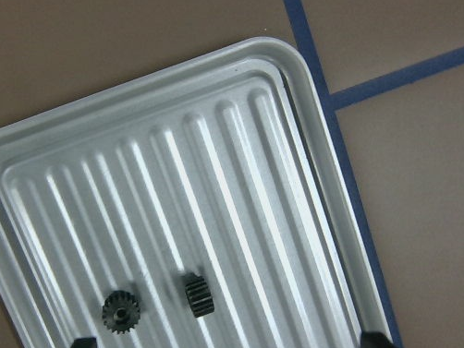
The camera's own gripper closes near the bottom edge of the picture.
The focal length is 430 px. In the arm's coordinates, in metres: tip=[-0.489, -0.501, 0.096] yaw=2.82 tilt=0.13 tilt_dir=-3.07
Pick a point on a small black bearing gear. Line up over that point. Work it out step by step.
Small black bearing gear: at (199, 295)
Going straight down, the gripper lands at: (197, 283)
Offset right in the picture ≈ 0.000 m
Offset up in the picture ≈ -0.006 m
Picture right, in the arm's axes = (cos(yaw), sin(yaw)) = (cos(2.82), sin(2.82)) = (-0.949, 0.316)
Picture up, in the arm's axes = (-sin(yaw), cos(yaw)) = (-0.316, -0.949)
Move = offset right × picture right + offset up × picture up = 0.000 × (-0.949, 0.316) + (-0.006) × (-0.316, -0.949) = (0.002, 0.006) m
New position = tip + move = (-0.489, -0.501) + (0.002, 0.006) = (-0.487, -0.495) m
Distance to move = √(0.002² + 0.006²) = 0.006 m
Lined up to begin with (within 0.02 m)? 0.006 < 0.02, so yes
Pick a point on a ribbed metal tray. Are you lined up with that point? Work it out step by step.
Ribbed metal tray: at (197, 166)
Going straight down, the gripper lands at: (197, 283)
Offset right in the picture ≈ 0.003 m
Offset up in the picture ≈ 0.065 m
Picture right, in the arm's axes = (cos(yaw), sin(yaw)) = (cos(2.82), sin(2.82)) = (-0.949, 0.316)
Picture up, in the arm's axes = (-sin(yaw), cos(yaw)) = (-0.316, -0.949)
Move = offset right × picture right + offset up × picture up = 0.003 × (-0.949, 0.316) + 0.065 × (-0.316, -0.949) = (-0.023, -0.061) m
New position = tip + move = (-0.489, -0.501) + (-0.023, -0.061) = (-0.512, -0.562) m
Distance to move = √((-0.023)² + (-0.061)²) = 0.065 m
Lined up (within 0.02 m)? 0.065 ≥ 0.02, so no
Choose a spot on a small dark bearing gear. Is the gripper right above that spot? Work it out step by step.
Small dark bearing gear: at (121, 309)
Going straight down, the gripper lands at: (197, 283)
Offset right in the picture ≈ -0.043 m
Offset up in the picture ≈ -0.014 m
Picture right, in the arm's axes = (cos(yaw), sin(yaw)) = (cos(2.82), sin(2.82)) = (-0.949, 0.316)
Picture up, in the arm's axes = (-sin(yaw), cos(yaw)) = (-0.316, -0.949)
Move = offset right × picture right + offset up × picture up = -0.043 × (-0.949, 0.316) + (-0.014) × (-0.316, -0.949) = (0.045, 0.000) m
New position = tip + move = (-0.489, -0.501) + (0.045, 0.000) = (-0.444, -0.501) m
Distance to move = √(0.045² + 0.000²) = 0.045 m
Lined up (within 0.02 m)? 0.045 ≥ 0.02, so no
